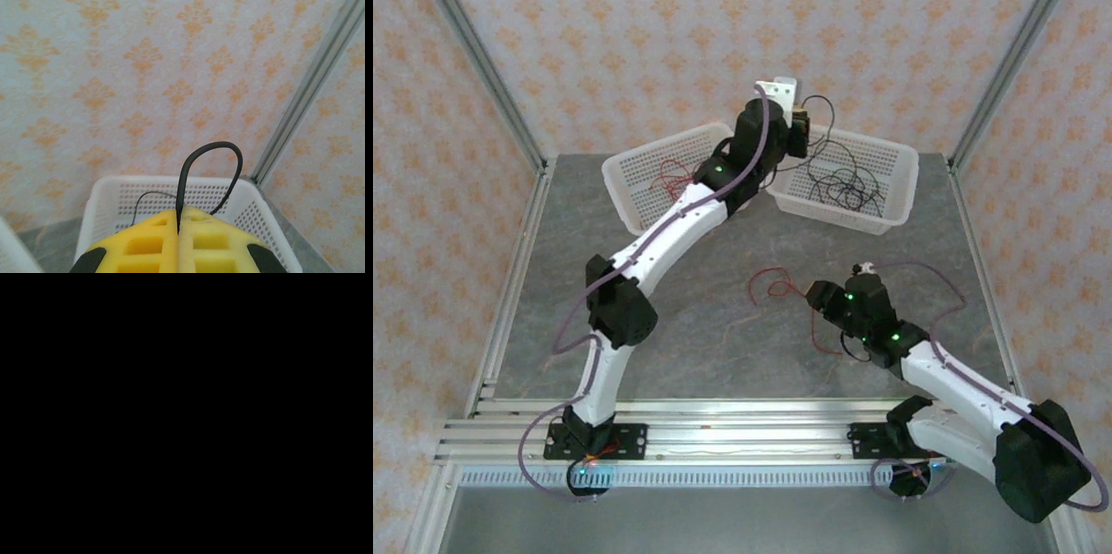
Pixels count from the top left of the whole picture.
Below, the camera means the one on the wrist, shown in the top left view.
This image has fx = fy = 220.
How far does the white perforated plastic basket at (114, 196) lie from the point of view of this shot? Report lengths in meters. Its depth is about 0.453 m.
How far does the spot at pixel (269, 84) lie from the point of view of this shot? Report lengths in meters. Its depth is about 0.499 m.
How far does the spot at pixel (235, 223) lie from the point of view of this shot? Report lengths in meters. Its depth is about 0.518 m.
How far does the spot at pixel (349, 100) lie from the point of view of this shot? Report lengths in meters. Its depth is about 0.487 m.
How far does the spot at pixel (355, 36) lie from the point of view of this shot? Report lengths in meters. Its depth is about 0.462 m.
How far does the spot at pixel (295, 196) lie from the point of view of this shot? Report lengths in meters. Its depth is about 0.629 m.
